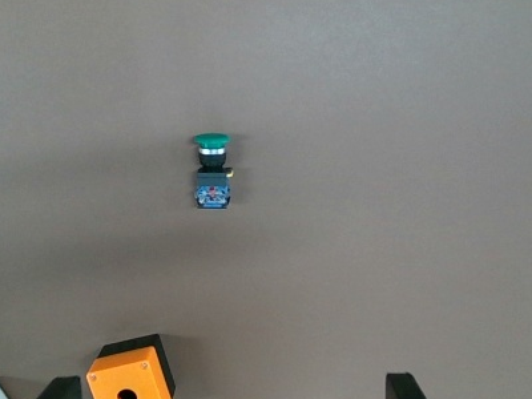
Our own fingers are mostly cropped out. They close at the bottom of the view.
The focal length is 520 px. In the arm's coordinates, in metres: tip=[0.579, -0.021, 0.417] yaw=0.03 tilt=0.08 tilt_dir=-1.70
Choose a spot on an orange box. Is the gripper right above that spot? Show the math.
Orange box: pixel (131, 383)
Going straight down, the gripper lands at: (260, 175)
Error right in the image ≈ -0.145 m
Error up in the image ≈ -0.220 m
Image right, in the arm's axes = (cos(yaw), sin(yaw)) = (cos(0.03), sin(0.03)) = (1.000, 0.030)
Image up, in the arm's axes = (-sin(yaw), cos(yaw)) = (-0.030, 1.000)
Move = error right · image right + error up · image up = -0.145 · (1.000, 0.030) + (-0.220) · (-0.030, 1.000) = (-0.138, -0.224) m
New position = tip + move = (0.579, -0.021) + (-0.138, -0.224) = (0.441, -0.245) m
Length of the move = √((-0.138)² + (-0.224)²) = 0.263 m
Lined up (within 0.02 m)? 0.263 ≥ 0.02, so no
